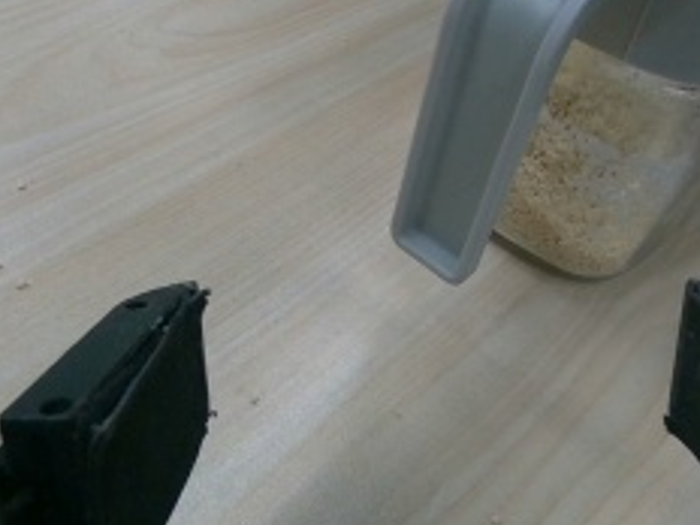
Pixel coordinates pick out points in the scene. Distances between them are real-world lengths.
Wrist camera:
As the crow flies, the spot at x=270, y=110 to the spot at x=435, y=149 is 9.6 cm.
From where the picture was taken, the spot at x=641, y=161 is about 14.7 cm away.
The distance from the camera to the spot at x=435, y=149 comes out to 13.5 cm.
